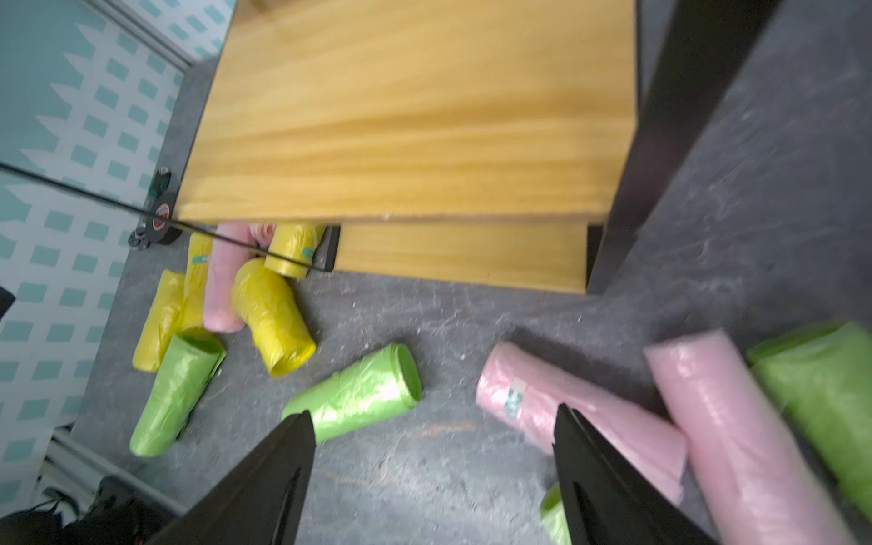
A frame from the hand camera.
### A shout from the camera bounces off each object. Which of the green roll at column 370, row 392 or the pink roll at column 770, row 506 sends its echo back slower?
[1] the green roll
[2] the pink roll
[1] the green roll

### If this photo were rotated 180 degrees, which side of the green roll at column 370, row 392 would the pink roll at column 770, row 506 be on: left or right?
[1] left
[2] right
[1] left

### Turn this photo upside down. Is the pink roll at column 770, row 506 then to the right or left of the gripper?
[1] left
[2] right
[1] left

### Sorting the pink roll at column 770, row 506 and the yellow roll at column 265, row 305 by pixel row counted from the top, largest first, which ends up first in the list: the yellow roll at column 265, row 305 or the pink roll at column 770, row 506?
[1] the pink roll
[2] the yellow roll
[1] the pink roll

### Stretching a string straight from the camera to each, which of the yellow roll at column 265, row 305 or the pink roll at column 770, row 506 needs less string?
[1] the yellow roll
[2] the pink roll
[2] the pink roll

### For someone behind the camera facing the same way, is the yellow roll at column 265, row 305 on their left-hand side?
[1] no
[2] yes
[2] yes

